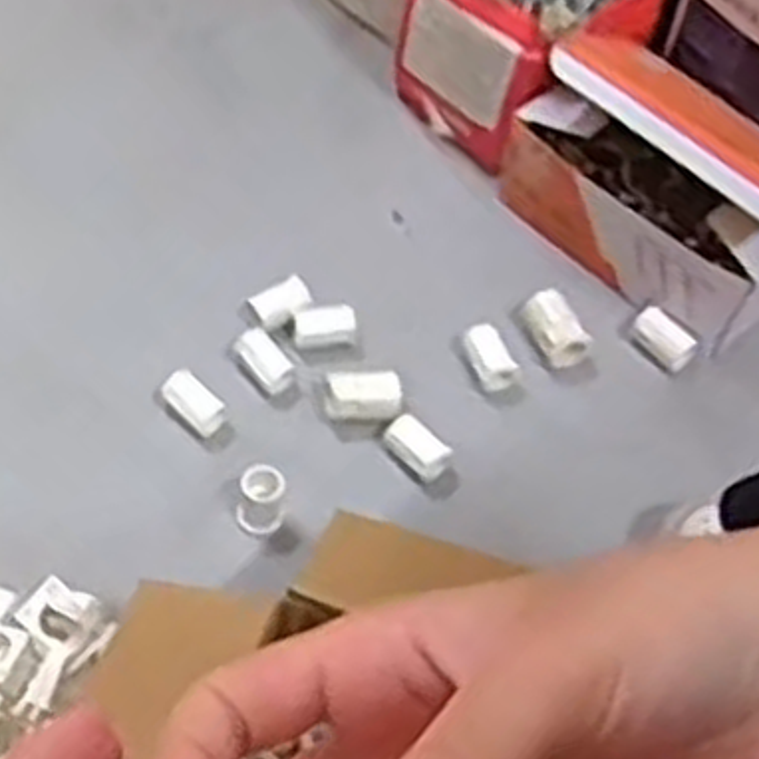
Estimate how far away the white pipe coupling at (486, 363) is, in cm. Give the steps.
Endpoints: (469, 327), (508, 391)
True size ~ 4.8 cm
Apparent size = sqrt((508 - 469)**2 + (391 - 327)**2) = 75 px
Focal length ~ 1370 px
Depth = focal length * true size / apparent size = 1370 * 4.8 / 75 = 87.7 cm
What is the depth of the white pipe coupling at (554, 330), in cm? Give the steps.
Endpoints: (531, 295), (577, 367)
True size ~ 5.5 cm
Apparent size = sqrt((577 - 531)**2 + (367 - 295)**2) = 85 px
Depth = focal length * true size / apparent size = 1370 * 5.5 / 85 = 88.6 cm
